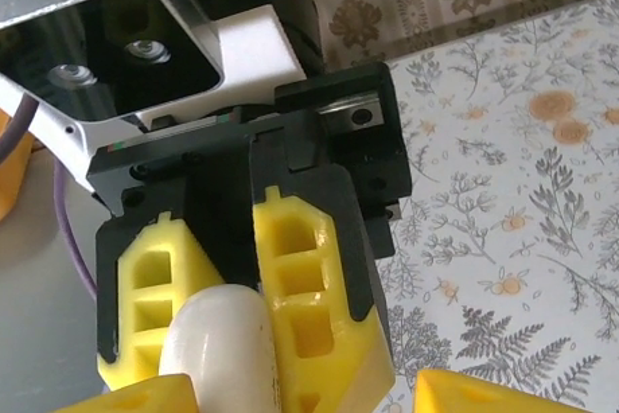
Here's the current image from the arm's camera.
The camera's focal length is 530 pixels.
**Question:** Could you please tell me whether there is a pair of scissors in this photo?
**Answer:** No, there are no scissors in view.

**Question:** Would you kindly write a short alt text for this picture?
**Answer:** A robot gripper with yellow and black fingers beside a surface printed with grey plants.

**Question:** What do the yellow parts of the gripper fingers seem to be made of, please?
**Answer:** Plastic or a rubbery material

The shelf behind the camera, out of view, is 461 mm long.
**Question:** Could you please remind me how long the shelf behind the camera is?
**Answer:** The shelf behind the camera is 461 mm long.

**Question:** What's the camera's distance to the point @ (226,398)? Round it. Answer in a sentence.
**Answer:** The depth is 10 centimetres.

